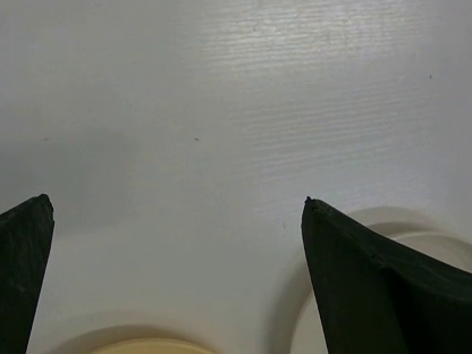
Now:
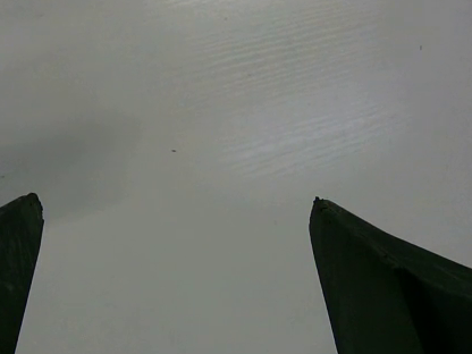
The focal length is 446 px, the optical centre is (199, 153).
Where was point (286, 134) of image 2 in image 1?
[300, 139]
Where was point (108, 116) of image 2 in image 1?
[143, 98]
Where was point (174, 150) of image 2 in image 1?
[197, 138]
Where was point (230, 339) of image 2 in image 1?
[230, 340]
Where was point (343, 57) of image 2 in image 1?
[357, 75]
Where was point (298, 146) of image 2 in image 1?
[311, 153]
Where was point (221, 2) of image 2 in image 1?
[252, 13]
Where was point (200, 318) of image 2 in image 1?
[203, 311]
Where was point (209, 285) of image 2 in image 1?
[215, 277]
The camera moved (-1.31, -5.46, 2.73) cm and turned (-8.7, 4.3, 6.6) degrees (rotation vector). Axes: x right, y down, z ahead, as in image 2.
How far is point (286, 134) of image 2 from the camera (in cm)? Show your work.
Same point in image 1: (300, 139)
Lens distortion: small
Corrected for the turn = (300, 139) rotated by (8.7, -4.3, -6.6) degrees = (261, 61)
Disparity in y = 61 - 134 = -73 px
Pixels from centre = 61 - 153 = -92 px
Depth = (focal length · move down - pixels from centre · move ahead) / disparity = (446 · (-5.46) - (-92) · 2.73) / (-73) = (-2435.16 - (-251.16)) / (-73) = -2184 / (-73) = 29.9 cm
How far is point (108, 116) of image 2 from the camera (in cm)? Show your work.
Same point in image 1: (143, 98)
Lens distortion: small
Corrected for the turn = (143, 98) rotated by (8.7, -4.3, -6.6) degrees = (96, 35)
Disparity in y = 35 - 116 = -81 px
Pixels from centre = 35 - 153 = -118 px
Depth = (focal length · move down - pixels from centre · move ahead) / disparity = (446 · (-5.46) - (-118) · 2.73) / (-81) = (-2435.16 - (-322.14)) / (-81) = -2113.02 / (-81) = 26.1 cm
